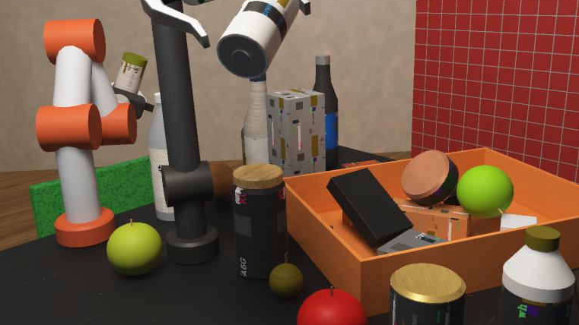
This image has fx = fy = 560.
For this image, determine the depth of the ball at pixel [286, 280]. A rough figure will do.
approx. 688 mm
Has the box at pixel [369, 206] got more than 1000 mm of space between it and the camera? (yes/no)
no
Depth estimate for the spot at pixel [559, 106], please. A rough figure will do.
approx. 1246 mm
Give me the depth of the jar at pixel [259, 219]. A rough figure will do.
approx. 717 mm
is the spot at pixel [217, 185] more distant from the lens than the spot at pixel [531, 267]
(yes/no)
yes
